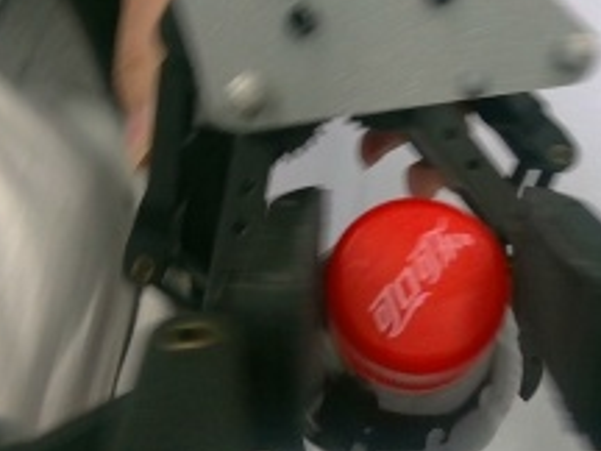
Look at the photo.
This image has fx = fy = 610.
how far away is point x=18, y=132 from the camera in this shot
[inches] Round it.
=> around 13 in
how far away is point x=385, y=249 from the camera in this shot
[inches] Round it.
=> around 3 in
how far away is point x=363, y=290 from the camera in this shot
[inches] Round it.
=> around 3 in
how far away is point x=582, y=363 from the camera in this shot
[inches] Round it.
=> around 3 in
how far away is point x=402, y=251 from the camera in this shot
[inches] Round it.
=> around 3 in
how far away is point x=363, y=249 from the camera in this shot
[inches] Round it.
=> around 3 in
